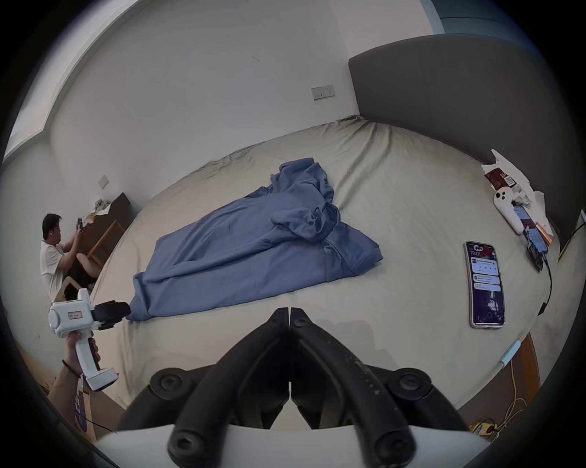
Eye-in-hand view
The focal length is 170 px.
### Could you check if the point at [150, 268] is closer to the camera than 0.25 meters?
No

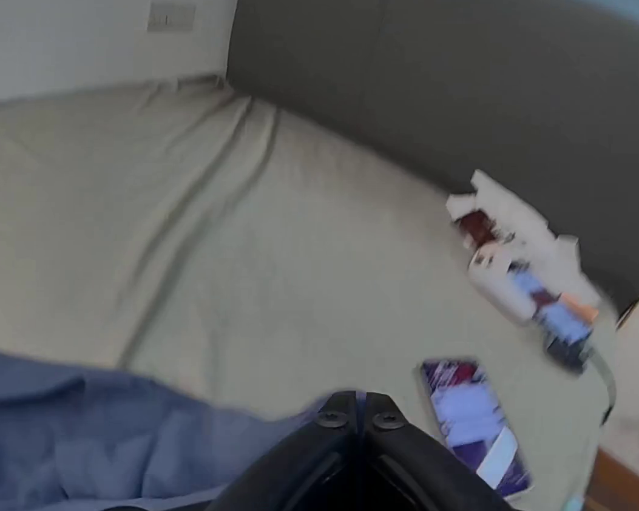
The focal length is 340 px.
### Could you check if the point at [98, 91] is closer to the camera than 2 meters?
Yes

